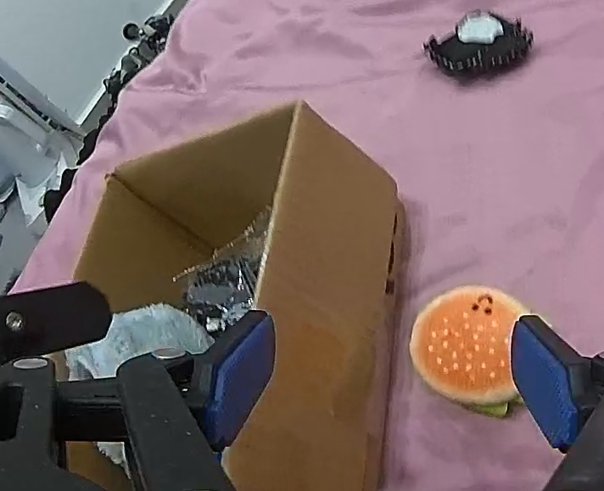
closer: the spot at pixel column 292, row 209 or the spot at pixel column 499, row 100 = The spot at pixel column 292, row 209
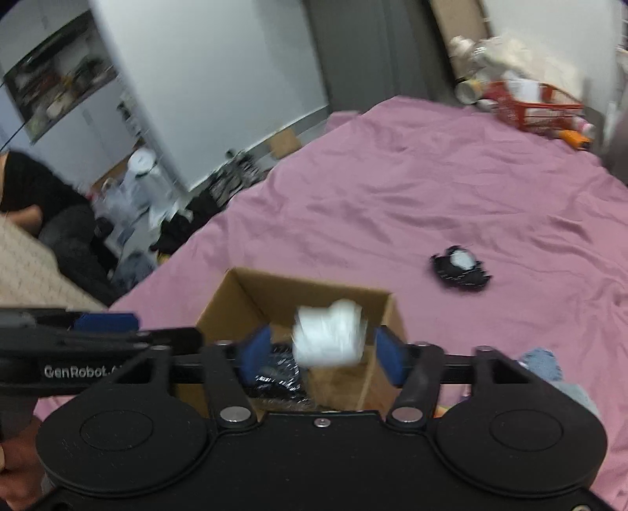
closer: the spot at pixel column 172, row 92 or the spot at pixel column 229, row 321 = The spot at pixel column 229, row 321
